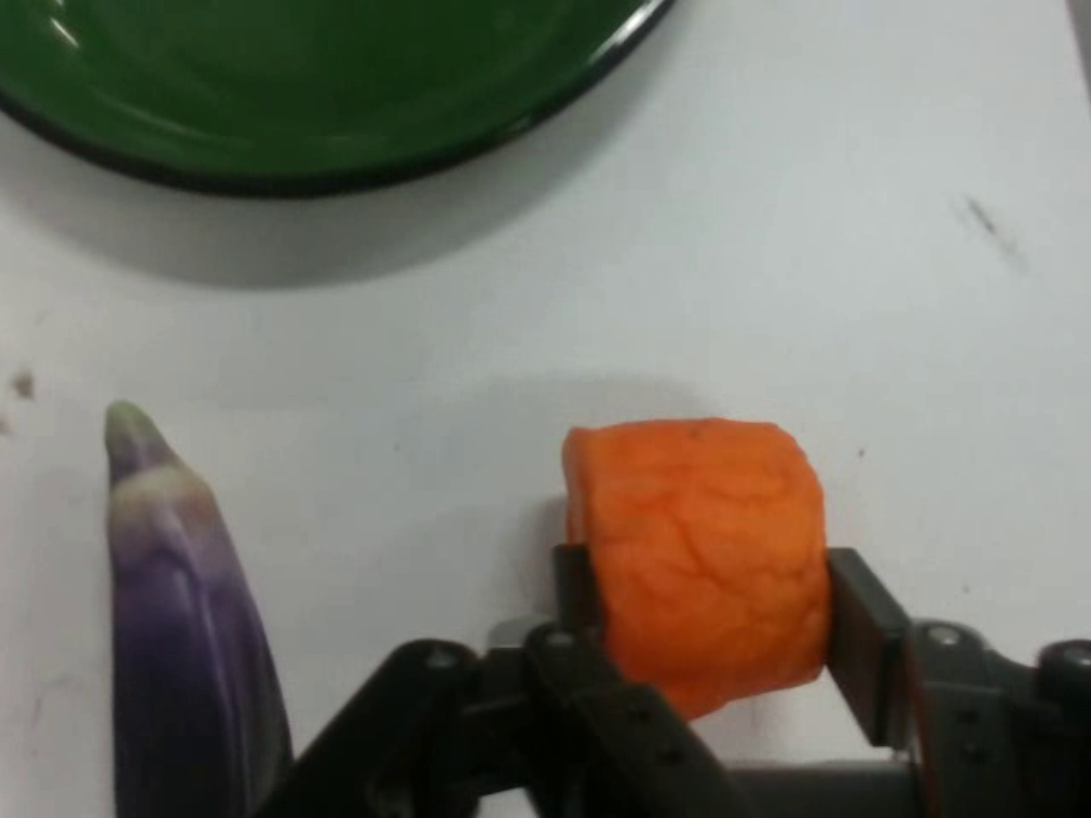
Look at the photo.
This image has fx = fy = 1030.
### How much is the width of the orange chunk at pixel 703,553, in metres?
Something like 0.038m.

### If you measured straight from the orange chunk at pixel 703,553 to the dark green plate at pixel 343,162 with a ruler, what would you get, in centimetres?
Somewhere around 13.0cm.

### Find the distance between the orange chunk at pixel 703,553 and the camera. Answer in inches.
The depth is 6.6in.

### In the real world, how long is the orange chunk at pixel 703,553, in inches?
Looks like 2.1in.

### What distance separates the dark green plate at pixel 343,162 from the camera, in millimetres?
Estimated at 240mm.

